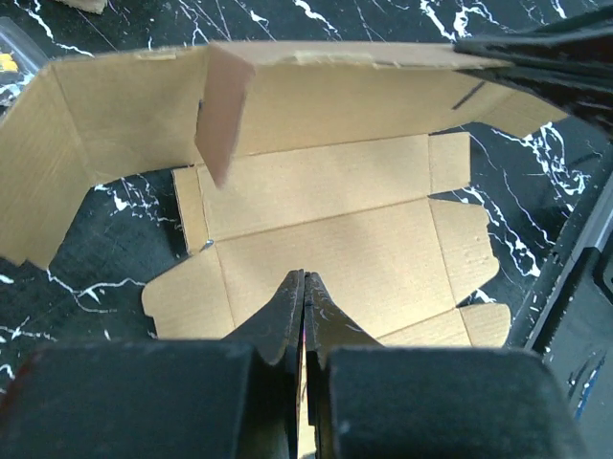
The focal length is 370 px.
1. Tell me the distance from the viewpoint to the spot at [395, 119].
Somewhere near 0.239 m.
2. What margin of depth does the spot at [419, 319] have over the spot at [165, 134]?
The spot at [419, 319] is farther by 0.095 m.
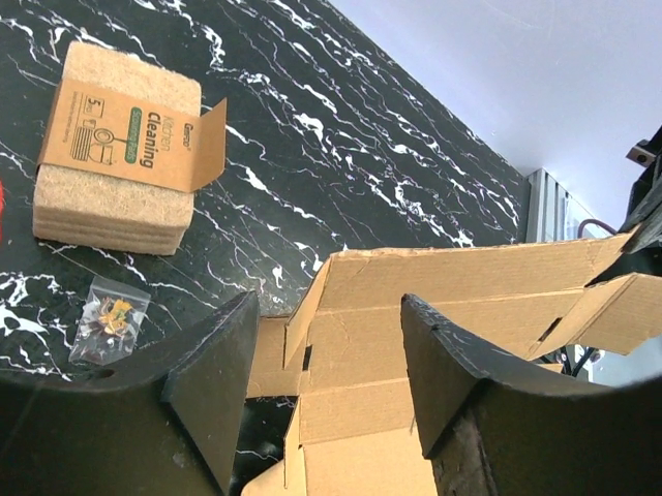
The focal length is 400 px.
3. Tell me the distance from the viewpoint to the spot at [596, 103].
Somewhere near 0.664 m.
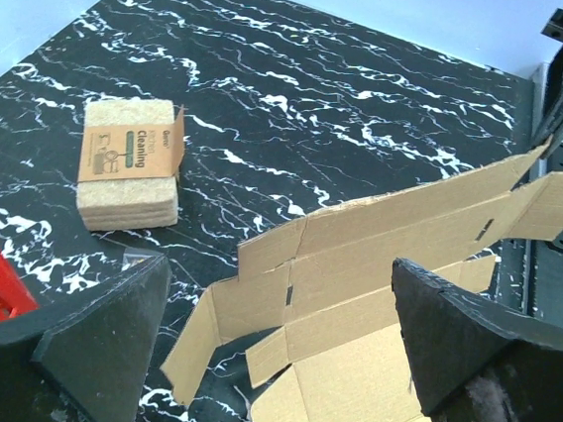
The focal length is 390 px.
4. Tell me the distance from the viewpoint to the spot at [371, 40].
Somewhere near 0.679 m.
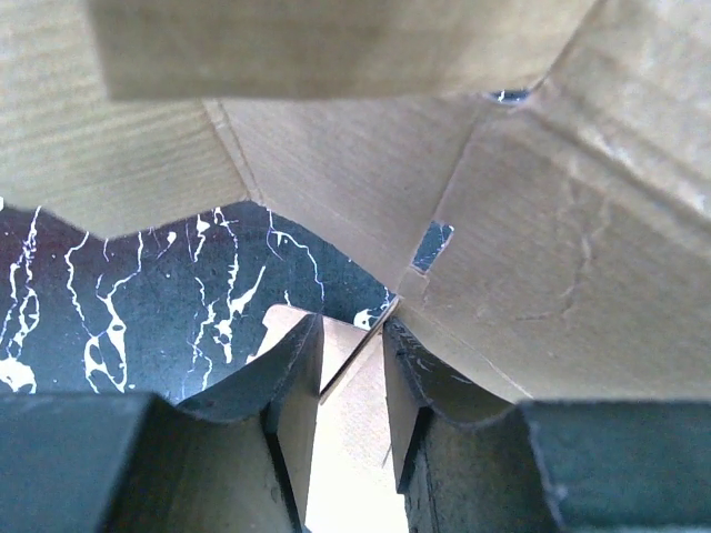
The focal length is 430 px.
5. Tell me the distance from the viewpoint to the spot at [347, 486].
Somewhere near 0.247 m.
